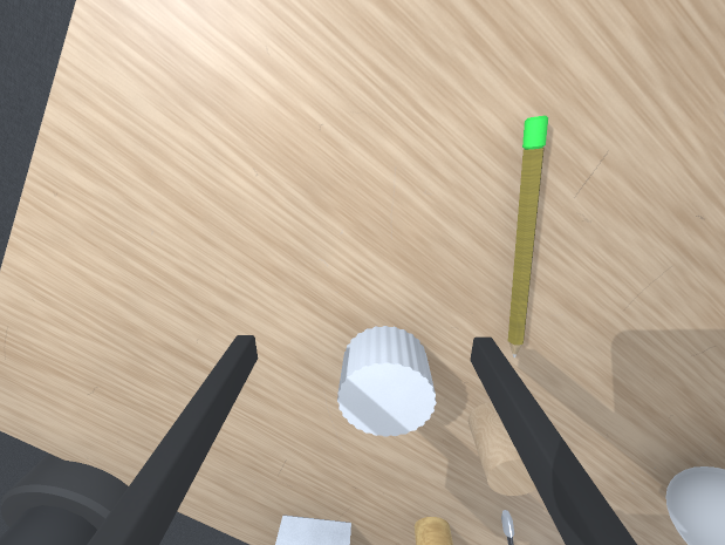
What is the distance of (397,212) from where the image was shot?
0.136m

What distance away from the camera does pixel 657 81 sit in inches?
4.41

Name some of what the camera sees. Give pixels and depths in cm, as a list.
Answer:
- cylinder [498, 454]: 15.1 cm
- pencil [526, 226]: 12.8 cm
- plug [507, 526]: 21.2 cm
- cap [385, 382]: 13.7 cm

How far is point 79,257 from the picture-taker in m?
0.153

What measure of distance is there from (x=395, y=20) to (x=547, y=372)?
0.182 metres

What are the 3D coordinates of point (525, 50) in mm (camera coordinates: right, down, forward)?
(60, -81, 110)

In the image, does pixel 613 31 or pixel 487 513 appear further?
pixel 487 513

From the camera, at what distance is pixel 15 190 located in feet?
3.242

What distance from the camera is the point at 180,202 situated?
13.9 centimetres

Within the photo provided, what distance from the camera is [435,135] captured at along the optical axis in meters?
0.123

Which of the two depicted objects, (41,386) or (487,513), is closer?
(41,386)

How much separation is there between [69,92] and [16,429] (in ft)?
0.770

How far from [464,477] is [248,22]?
274 mm

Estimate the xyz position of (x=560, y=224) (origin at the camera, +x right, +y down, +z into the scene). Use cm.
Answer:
(8.9, -2.1, 13.4)

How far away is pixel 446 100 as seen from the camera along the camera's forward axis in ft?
0.386

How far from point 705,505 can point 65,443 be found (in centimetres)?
39.9

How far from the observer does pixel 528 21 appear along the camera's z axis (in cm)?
10.7
